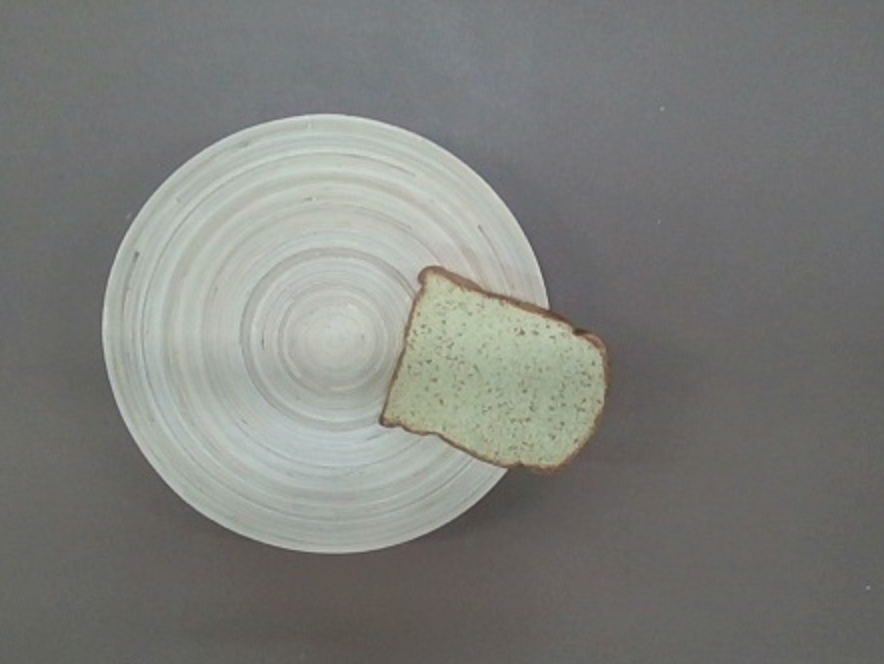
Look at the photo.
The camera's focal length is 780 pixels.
(1) If this photo were placed immediately to the right of another photo, would the plate @ x=265, y=273 be closer to the join than to this photo's outer edge?
Solution: yes
(2) Which half, top or bottom, does the plate @ x=265, y=273 occupy after the frame is given a three-quarter turn anticlockwise?
Solution: top
